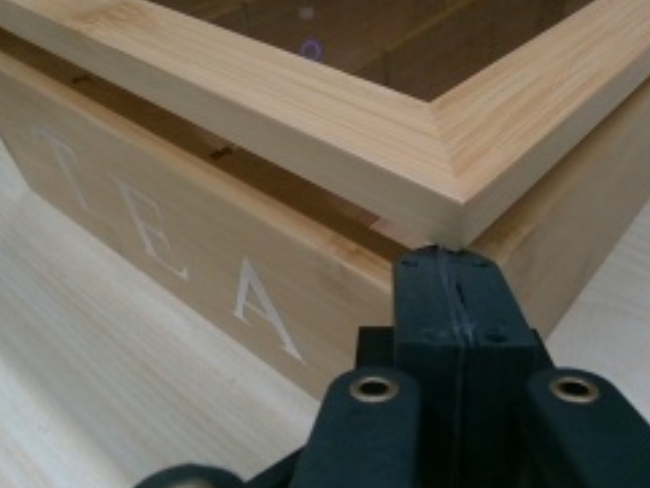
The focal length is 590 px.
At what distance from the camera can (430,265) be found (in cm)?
9.0

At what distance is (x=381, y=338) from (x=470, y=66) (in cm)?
17.0

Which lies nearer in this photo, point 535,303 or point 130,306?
point 535,303

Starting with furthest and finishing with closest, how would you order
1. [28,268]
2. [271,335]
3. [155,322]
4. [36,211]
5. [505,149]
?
[36,211] > [28,268] > [155,322] > [271,335] > [505,149]

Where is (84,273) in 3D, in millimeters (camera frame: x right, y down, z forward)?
(-93, 12, 240)

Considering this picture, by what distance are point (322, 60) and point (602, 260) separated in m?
0.15

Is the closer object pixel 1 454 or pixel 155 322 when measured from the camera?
pixel 1 454

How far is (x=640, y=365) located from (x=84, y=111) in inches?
7.50

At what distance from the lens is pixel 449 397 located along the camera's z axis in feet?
0.24

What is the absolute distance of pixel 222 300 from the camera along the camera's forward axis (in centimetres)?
19.2

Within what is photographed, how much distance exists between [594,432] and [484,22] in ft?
0.66

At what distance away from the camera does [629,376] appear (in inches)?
6.99

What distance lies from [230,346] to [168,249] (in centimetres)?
3.9

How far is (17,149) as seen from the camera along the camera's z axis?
25.7 centimetres

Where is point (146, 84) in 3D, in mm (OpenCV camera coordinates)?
(-40, -36, 140)

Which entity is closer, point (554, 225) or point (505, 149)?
point (505, 149)

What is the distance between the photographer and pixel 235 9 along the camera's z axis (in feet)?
0.74

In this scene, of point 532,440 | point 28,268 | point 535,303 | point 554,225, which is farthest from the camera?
point 28,268

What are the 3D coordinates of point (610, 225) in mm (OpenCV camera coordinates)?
(99, -7, 193)

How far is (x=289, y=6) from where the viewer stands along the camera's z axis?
244 mm

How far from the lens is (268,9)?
0.24 metres

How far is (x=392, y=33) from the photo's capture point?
0.30m

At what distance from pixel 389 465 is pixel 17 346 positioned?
0.20 metres
